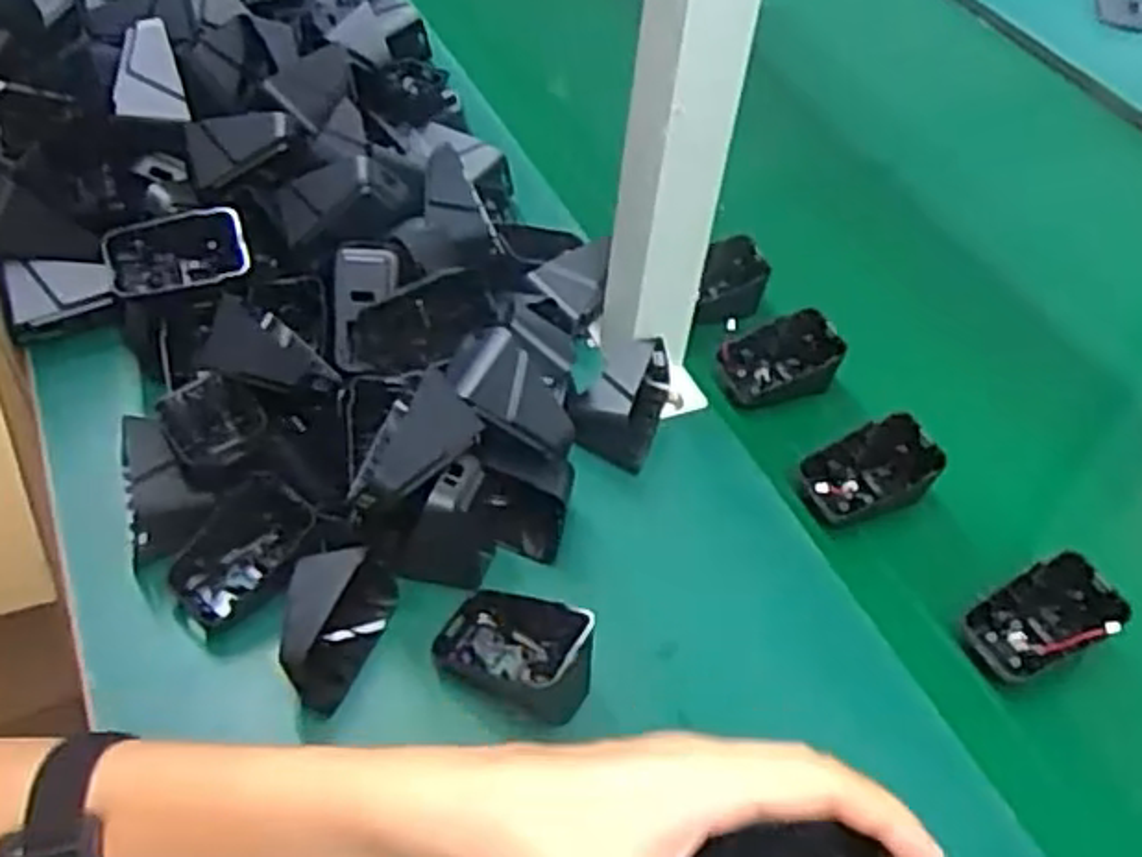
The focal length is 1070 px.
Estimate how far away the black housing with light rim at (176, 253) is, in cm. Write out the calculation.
Edge pixels: (108, 267), (246, 238)
Actual size ≈ 7.7 cm
Size in the image = √((246 - 108)² + (267 - 238)²) = 141 px
Distance = focal length × actual size / size in the image = 1070 × 7.7 / 141 = 58.4 cm
